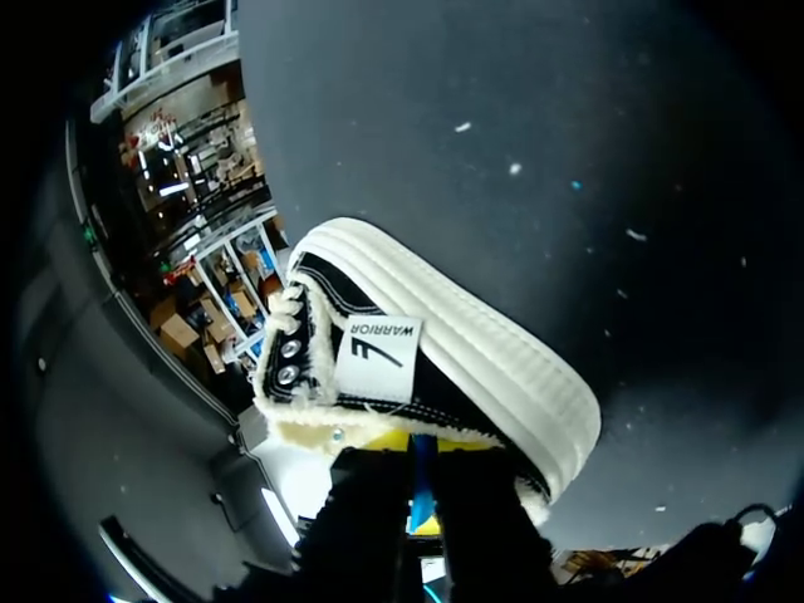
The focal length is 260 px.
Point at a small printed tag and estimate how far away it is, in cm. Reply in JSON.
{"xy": [374, 367], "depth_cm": 10.2}
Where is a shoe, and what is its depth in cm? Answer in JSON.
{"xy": [493, 386], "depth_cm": 9.0}
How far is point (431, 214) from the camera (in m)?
0.109
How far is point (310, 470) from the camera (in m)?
3.076
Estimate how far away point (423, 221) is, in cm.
11.6
